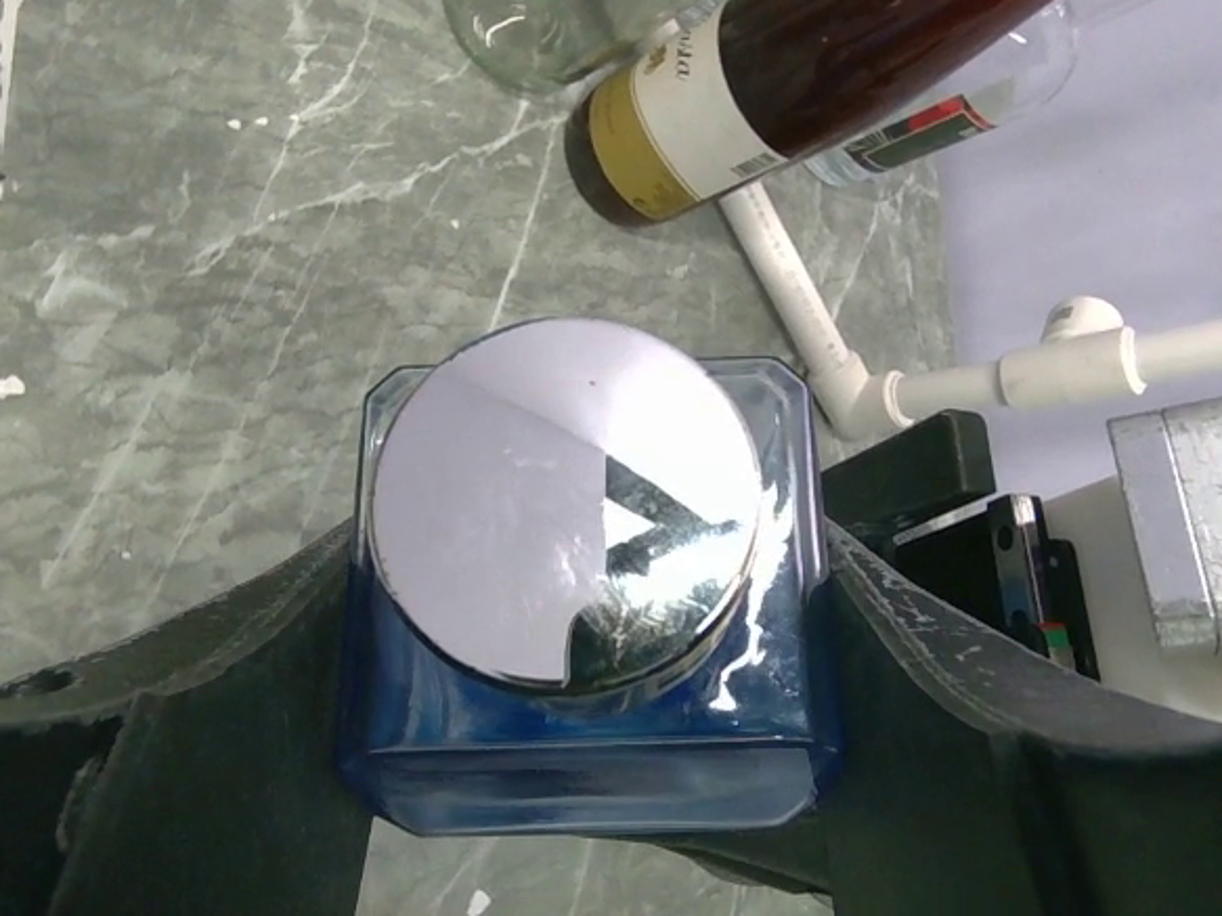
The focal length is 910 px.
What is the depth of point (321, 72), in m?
0.355
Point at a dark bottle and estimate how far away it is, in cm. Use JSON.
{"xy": [870, 15], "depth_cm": 32.8}
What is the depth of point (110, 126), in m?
0.298
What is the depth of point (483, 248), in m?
0.396
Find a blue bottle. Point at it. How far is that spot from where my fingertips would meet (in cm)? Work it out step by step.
Where the fingertips would meet: pixel (606, 525), depth ≈ 14.9 cm
Blue bottle: pixel (587, 669), depth ≈ 9.6 cm
Ahead = object depth - fingertip depth = 9.6 - 14.9 = -5.3 cm
Right of the fingertips ≈ 0.0 cm
Down from the fingertips ≈ 0.9 cm
Distance = sqrt(ahead^2 + right^2 + down^2) = sqrt((-5.3)^2 + 0.0^2 + 0.9^2) = 5.4 cm
